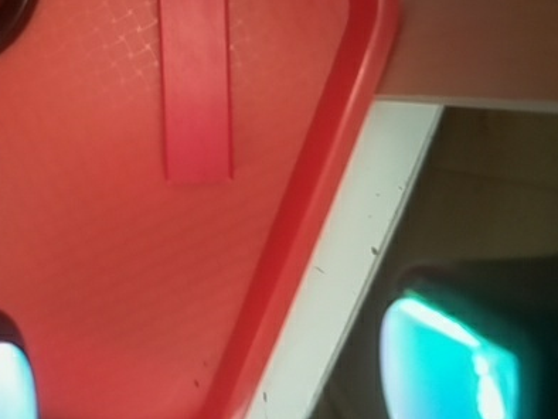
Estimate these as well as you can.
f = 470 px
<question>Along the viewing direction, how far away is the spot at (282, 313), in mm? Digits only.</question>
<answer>225</answer>
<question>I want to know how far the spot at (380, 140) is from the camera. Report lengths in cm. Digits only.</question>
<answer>23.1</answer>
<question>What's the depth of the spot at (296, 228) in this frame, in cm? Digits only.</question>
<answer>21.8</answer>
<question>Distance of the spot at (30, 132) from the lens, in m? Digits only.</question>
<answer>0.192</answer>
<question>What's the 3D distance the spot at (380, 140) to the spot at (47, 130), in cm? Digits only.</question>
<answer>15.5</answer>
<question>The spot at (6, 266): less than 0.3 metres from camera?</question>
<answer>yes</answer>
